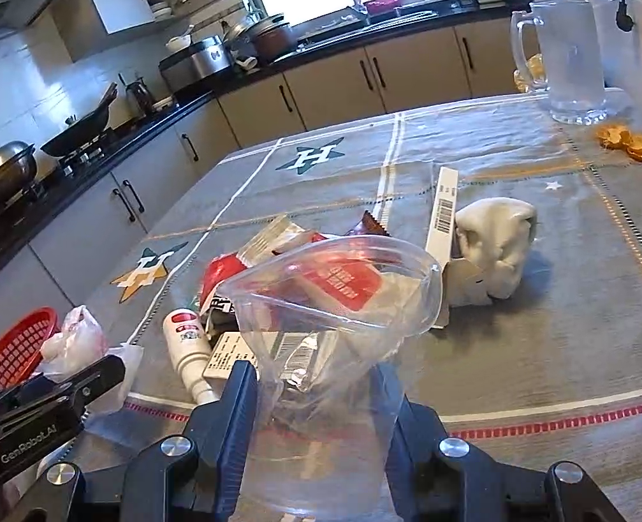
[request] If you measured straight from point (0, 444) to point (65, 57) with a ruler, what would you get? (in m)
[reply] 2.026 metres
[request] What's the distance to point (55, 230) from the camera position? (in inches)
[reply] 36.1 inches
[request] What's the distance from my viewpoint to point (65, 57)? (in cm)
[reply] 142.3 centimetres
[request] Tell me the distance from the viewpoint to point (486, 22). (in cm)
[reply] 118.5 centimetres
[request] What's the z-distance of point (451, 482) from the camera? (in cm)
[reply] 6.6 centimetres
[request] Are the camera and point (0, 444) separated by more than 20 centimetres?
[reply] no
